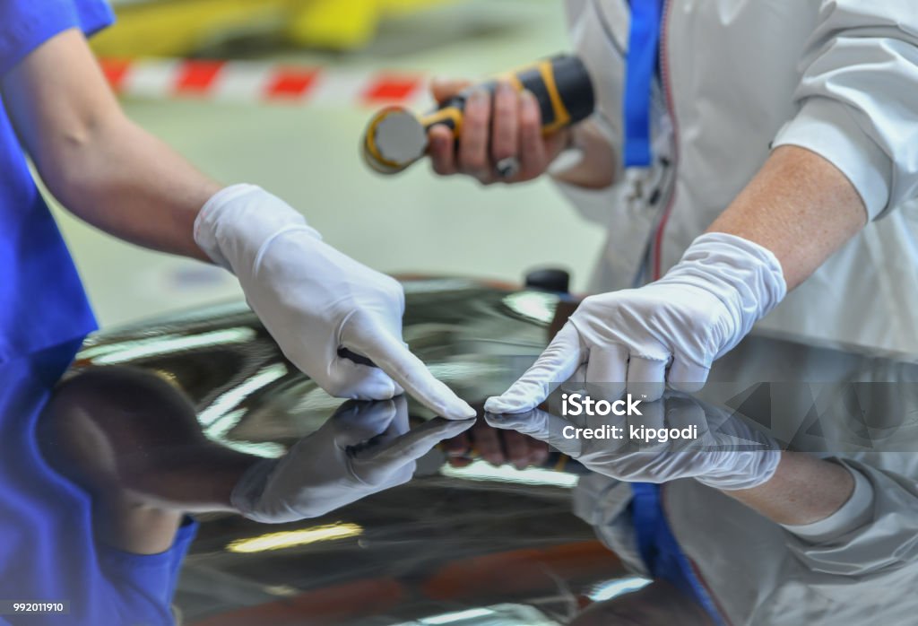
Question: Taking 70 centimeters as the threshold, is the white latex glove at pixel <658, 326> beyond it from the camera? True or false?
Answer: True

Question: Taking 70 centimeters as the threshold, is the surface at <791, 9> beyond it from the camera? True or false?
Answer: True

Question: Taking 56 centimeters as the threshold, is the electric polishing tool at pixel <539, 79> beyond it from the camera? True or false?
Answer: True

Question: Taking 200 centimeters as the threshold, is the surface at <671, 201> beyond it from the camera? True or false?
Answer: False

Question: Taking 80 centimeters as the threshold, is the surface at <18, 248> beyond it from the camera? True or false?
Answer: True

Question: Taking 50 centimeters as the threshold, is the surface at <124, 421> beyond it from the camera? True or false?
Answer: True

